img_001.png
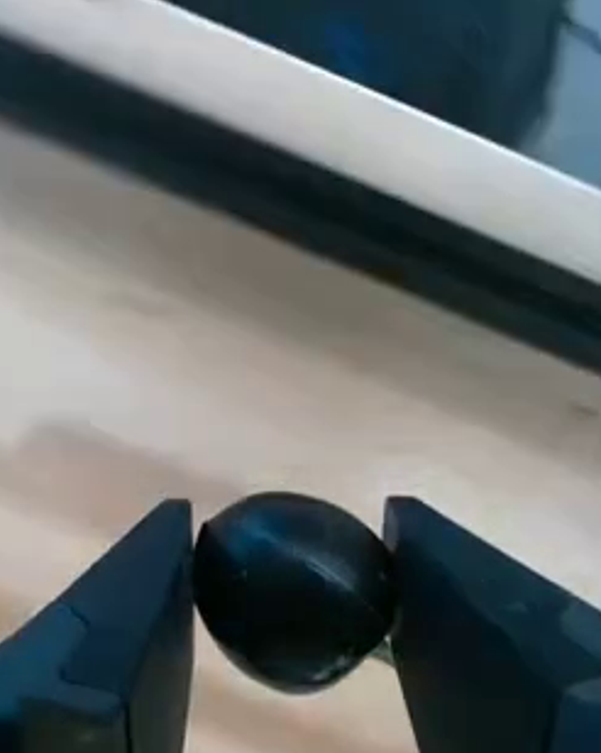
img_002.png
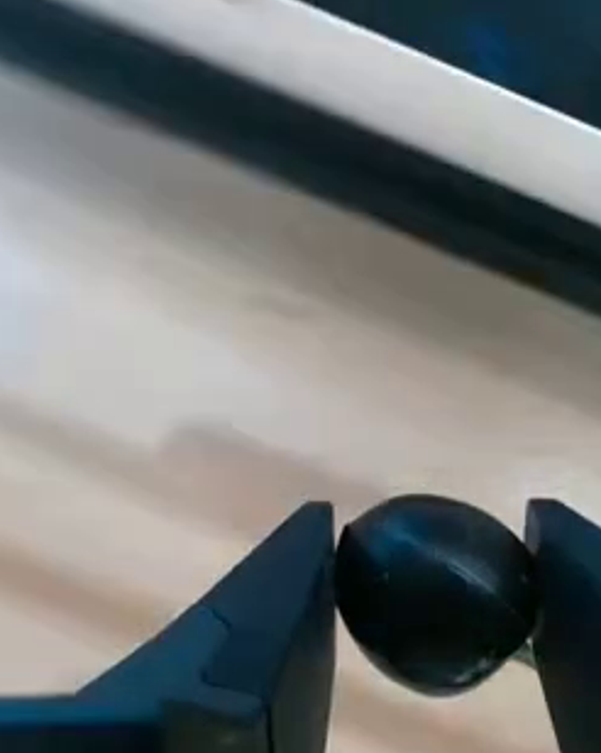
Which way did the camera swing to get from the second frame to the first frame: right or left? Right.
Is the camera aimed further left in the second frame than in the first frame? Yes.
